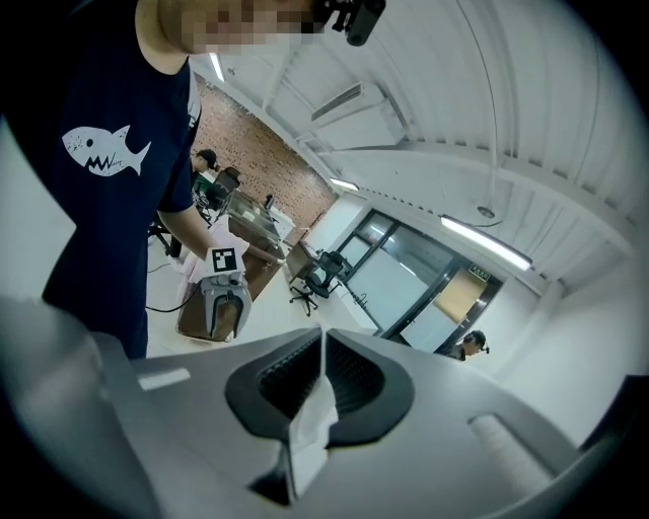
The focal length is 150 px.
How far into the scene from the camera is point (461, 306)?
1.955 m

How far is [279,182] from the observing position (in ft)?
12.682

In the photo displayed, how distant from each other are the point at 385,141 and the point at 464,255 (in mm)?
2294

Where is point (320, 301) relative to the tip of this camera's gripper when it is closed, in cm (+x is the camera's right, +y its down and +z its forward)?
(-8.4, 88.5, 284.0)

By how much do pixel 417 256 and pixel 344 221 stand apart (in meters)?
2.154

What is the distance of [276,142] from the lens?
330.6cm

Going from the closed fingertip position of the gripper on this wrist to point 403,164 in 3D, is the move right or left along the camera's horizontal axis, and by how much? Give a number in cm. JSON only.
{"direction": "right", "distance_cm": 121.2}

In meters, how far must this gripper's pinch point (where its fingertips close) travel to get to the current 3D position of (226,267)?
0.286

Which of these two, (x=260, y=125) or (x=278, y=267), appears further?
(x=260, y=125)

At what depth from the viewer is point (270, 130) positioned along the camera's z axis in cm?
308.8

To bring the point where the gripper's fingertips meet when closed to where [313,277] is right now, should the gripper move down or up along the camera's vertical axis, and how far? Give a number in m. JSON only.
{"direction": "down", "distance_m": 0.344}

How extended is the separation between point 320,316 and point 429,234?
8.901ft

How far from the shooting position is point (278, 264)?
87.2 cm

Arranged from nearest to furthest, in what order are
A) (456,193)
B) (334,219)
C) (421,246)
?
1. (456,193)
2. (421,246)
3. (334,219)

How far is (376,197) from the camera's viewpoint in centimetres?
368.9

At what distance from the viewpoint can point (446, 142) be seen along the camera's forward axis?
1125mm

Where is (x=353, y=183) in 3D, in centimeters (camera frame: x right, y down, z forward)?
(60.9, -154.1, 314.0)

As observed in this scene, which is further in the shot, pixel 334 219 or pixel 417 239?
pixel 334 219

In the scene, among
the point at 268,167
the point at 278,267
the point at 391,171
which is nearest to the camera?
the point at 278,267

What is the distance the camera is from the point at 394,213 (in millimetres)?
3395

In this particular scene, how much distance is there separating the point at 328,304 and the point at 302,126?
3.838 meters

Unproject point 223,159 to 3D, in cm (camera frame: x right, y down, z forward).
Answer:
(-250.3, -232.8, 298.5)

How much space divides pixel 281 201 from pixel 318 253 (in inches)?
80.69

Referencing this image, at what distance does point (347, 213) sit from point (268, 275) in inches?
148.03

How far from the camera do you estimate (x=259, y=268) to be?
2.708ft

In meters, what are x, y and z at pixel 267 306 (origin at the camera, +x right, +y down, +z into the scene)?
(-0.834, 0.749, 2.042)

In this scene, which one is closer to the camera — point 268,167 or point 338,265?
point 338,265
